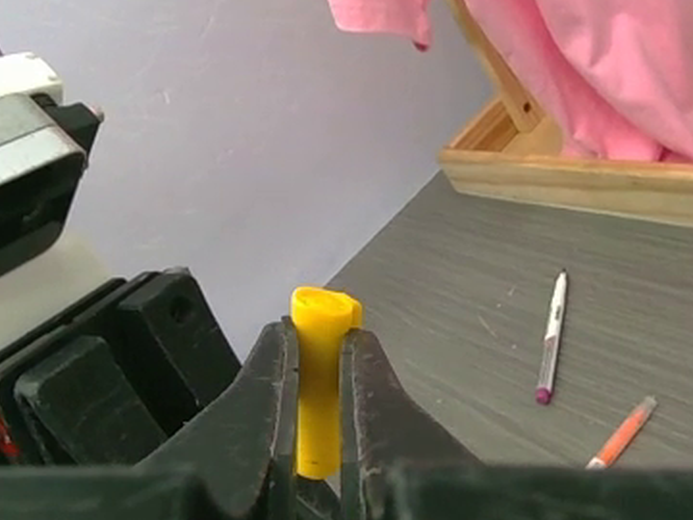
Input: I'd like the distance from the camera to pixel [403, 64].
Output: 88.6 centimetres
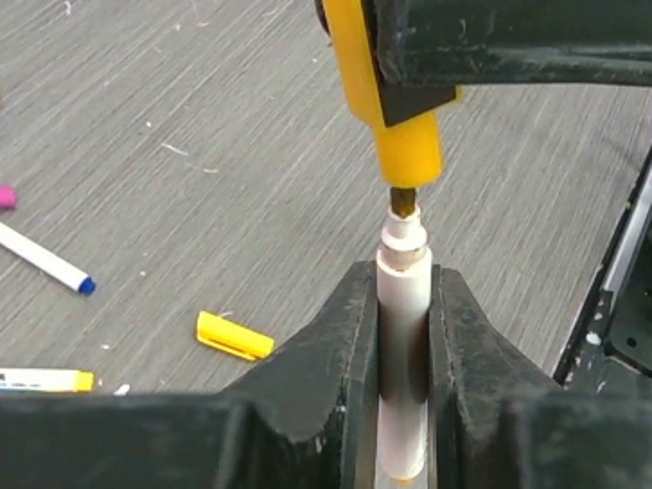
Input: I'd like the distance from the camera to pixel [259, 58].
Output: 49.1 centimetres
